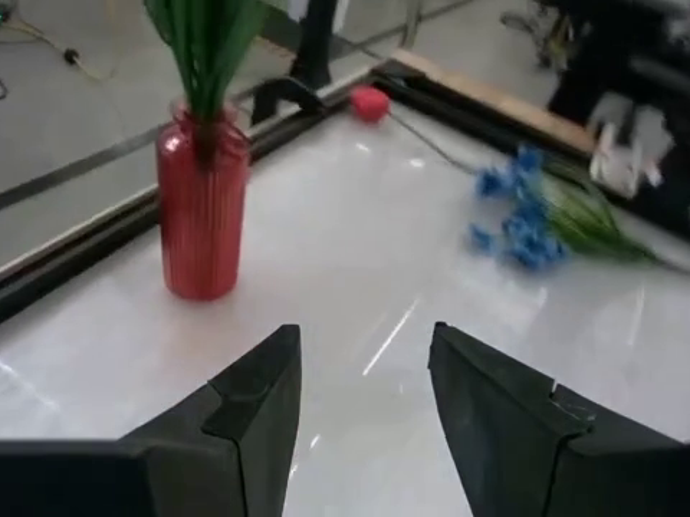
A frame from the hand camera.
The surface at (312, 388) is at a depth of 0.297 m.
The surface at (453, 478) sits 0.277 m from the camera.
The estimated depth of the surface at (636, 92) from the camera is 0.791 m.
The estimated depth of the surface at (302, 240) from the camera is 0.389 m.
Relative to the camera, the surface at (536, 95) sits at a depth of 3.157 m.
